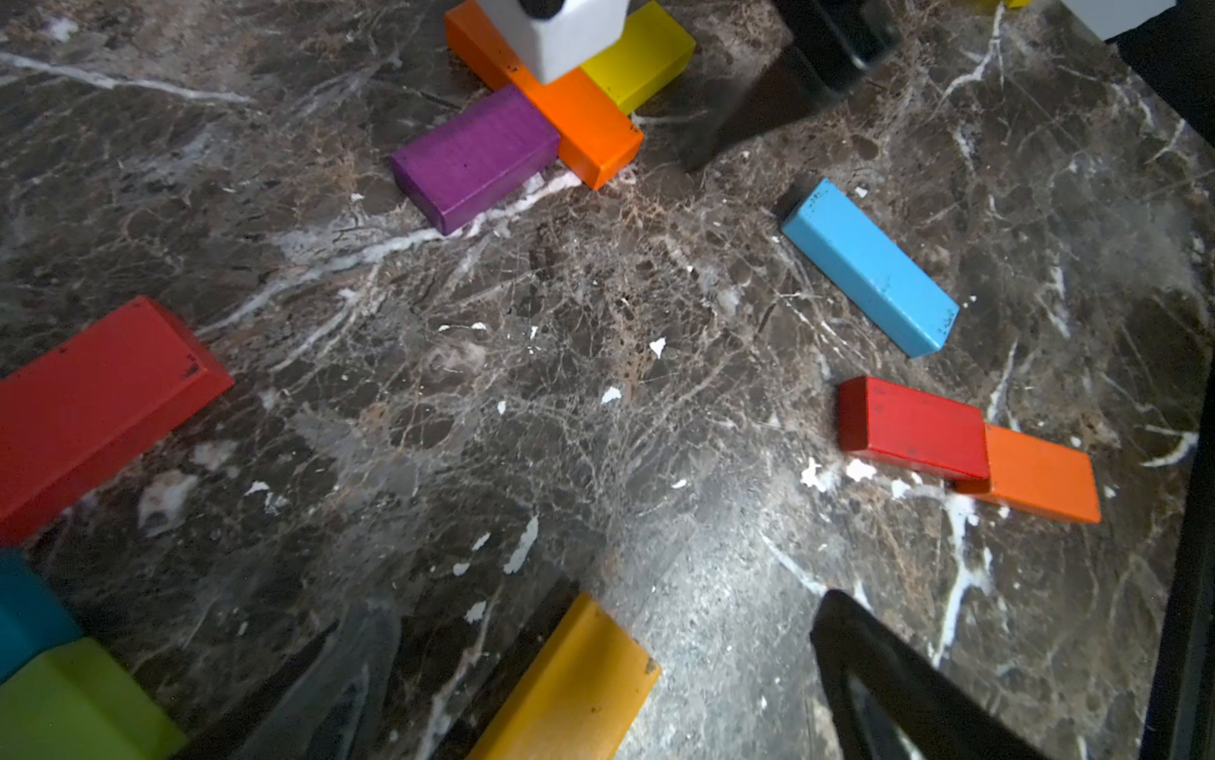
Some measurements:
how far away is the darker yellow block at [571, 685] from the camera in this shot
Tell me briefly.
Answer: Roughly 12.1 centimetres.
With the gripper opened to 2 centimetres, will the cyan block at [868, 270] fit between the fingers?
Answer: No
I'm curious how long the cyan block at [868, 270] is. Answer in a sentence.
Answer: I'd say 8.7 centimetres.
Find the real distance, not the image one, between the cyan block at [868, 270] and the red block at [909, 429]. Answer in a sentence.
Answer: It's about 6.7 centimetres.
